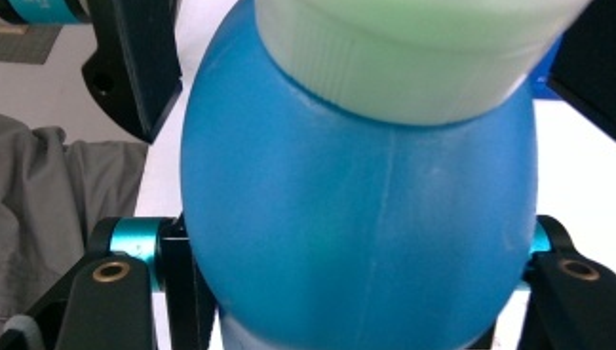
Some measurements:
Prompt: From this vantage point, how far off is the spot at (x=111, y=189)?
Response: around 36.1 centimeters

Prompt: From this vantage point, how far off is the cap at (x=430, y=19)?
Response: around 3.4 centimeters

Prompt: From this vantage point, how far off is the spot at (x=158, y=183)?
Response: around 32.9 centimeters

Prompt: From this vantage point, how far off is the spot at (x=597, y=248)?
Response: around 32.9 centimeters

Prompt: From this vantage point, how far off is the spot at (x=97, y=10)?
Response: around 6.2 centimeters

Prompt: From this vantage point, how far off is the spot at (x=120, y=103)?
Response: around 7.4 centimeters

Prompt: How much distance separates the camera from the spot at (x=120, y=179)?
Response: around 37.0 centimeters

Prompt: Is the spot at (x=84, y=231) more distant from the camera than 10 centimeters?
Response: yep

